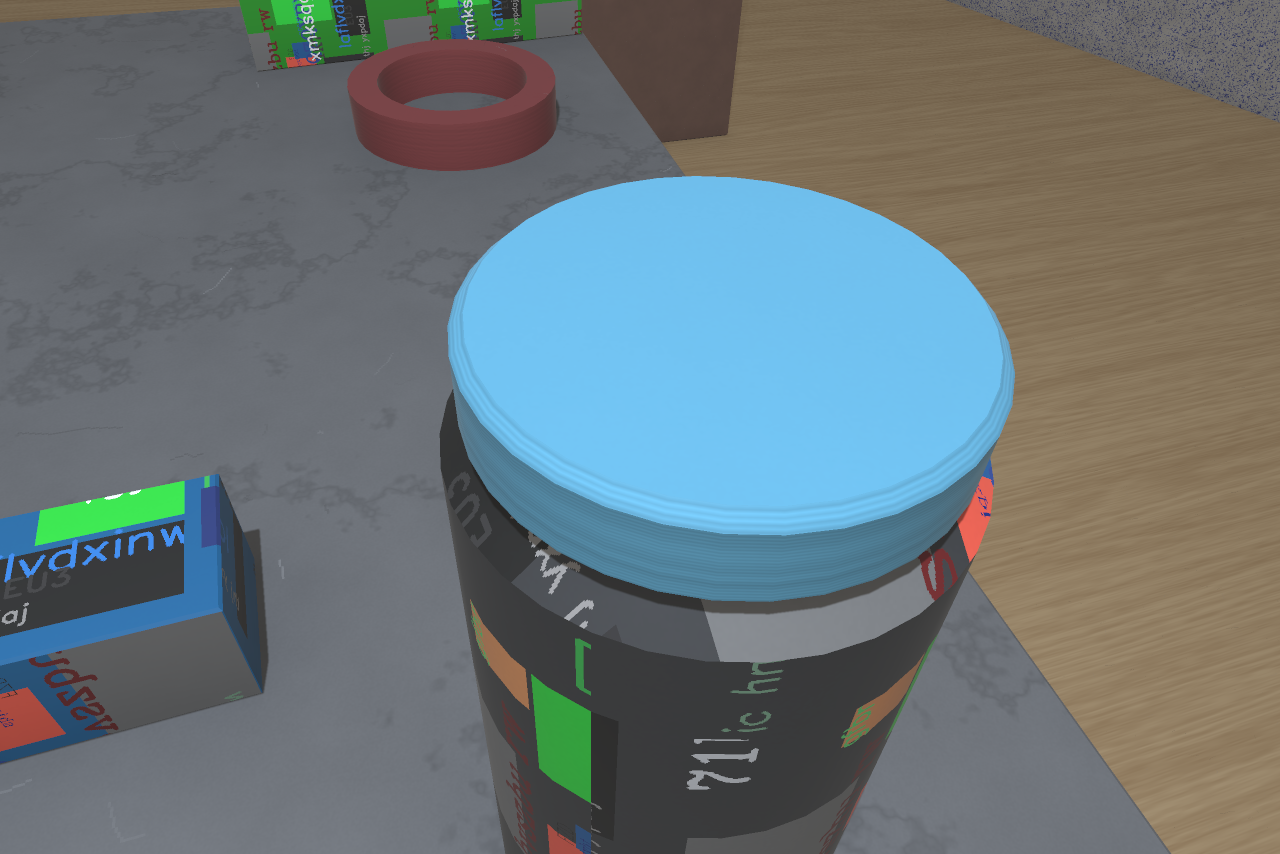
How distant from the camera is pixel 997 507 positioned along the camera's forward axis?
1430 mm

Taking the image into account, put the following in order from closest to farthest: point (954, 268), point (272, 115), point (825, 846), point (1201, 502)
point (954, 268) < point (825, 846) < point (272, 115) < point (1201, 502)

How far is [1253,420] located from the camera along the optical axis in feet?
5.264

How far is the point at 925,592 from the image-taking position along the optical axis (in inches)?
4.09

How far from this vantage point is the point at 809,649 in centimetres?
9.8

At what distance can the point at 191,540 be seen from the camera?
22.5 centimetres

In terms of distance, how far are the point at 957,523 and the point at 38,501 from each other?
0.285 metres

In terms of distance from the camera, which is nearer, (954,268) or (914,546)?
(914,546)

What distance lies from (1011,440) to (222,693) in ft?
4.952

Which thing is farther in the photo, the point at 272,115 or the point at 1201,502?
the point at 1201,502

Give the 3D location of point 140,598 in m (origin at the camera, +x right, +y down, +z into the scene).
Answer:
(-0.118, 0.040, 0.212)

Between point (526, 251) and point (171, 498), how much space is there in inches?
6.45

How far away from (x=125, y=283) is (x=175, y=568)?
0.652 feet

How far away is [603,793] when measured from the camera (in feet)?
0.414

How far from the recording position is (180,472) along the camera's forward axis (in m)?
0.292

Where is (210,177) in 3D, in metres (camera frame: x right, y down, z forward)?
(-0.205, -0.119, 0.429)

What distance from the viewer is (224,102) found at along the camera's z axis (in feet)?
1.596
